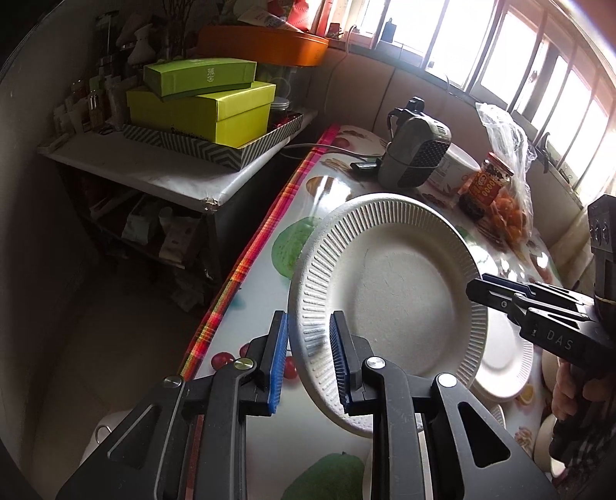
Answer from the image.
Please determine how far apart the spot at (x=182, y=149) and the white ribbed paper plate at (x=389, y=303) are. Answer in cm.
around 37.0 cm

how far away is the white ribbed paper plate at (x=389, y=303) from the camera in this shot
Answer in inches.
around 6.0 in

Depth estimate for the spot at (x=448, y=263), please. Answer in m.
around 0.175 m

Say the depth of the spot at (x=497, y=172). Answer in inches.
around 12.0 in

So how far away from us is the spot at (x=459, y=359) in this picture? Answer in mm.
around 142 mm

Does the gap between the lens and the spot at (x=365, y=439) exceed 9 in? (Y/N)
N

